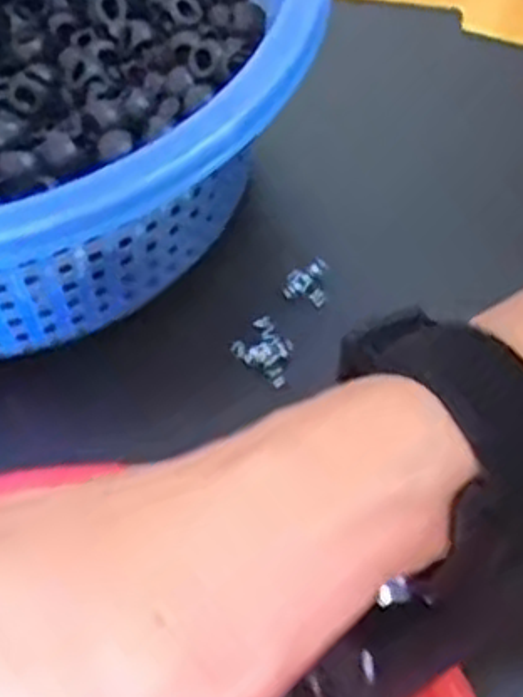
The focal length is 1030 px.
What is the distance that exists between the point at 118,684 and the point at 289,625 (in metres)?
0.030

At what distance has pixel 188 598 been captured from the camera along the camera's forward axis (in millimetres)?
176

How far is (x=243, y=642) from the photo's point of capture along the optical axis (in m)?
0.178

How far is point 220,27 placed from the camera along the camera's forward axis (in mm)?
420

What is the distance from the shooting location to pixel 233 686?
0.178 meters

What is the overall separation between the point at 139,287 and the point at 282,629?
0.215 meters

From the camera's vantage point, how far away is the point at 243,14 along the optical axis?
416 millimetres

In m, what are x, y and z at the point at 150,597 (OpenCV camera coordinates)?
(-0.018, 0.042, 0.175)

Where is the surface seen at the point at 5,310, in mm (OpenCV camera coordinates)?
(-84, -12, 351)

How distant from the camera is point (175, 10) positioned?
42.9 centimetres

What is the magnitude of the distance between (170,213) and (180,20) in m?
0.116

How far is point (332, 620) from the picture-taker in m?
0.185

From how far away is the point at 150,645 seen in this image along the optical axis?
173mm

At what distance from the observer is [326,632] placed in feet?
0.608

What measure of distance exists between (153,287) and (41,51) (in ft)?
0.463

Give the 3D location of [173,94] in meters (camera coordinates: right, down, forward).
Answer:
(-0.033, -0.097, 0.399)
